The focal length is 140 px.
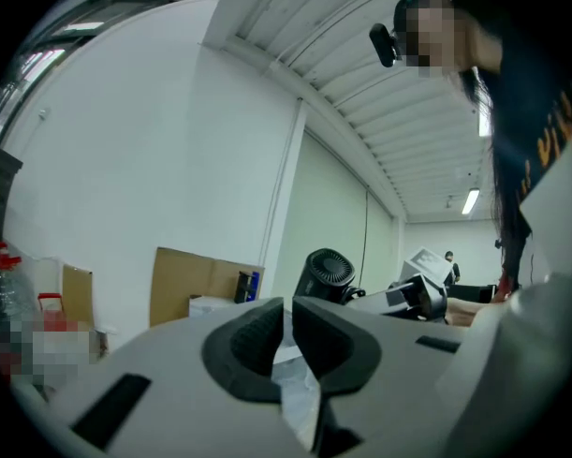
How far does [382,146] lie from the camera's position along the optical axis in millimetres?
1730

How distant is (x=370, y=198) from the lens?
7.818 feet

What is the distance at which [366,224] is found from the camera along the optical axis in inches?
86.36

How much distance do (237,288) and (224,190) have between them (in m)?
0.547

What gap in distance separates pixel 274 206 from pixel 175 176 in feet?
2.026

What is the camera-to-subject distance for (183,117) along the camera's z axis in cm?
59.5

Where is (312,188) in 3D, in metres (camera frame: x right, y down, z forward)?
(0.271, -0.417, 1.416)

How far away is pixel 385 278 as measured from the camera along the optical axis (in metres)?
2.854

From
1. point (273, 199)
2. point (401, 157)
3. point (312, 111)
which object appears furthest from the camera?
point (401, 157)

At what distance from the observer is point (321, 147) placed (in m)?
1.586

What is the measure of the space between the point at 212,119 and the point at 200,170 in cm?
37.7

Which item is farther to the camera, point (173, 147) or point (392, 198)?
point (392, 198)

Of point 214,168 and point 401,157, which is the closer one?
point 214,168

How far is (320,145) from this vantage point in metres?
1.575

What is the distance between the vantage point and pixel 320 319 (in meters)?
0.071

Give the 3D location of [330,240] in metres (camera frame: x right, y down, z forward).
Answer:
(0.509, 0.128, 1.556)

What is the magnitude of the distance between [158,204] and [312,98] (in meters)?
1.662

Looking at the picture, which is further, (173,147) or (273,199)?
(273,199)

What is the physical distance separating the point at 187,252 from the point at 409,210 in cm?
493.2

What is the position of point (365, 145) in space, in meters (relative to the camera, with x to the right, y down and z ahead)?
(1.204, -1.265, 1.793)

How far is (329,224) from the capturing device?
1.552m

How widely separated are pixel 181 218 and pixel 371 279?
2.848 meters

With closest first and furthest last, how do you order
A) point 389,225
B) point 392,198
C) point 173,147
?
1. point 173,147
2. point 392,198
3. point 389,225
